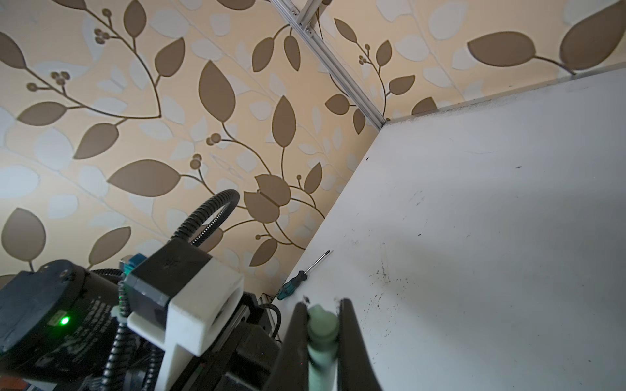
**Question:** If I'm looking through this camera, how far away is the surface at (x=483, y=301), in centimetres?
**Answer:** 29.5cm

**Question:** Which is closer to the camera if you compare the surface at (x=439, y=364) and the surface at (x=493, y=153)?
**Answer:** the surface at (x=439, y=364)

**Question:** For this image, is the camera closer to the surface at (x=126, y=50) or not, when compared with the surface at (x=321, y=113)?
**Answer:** yes

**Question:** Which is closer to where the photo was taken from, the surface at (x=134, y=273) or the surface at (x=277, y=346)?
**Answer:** the surface at (x=134, y=273)

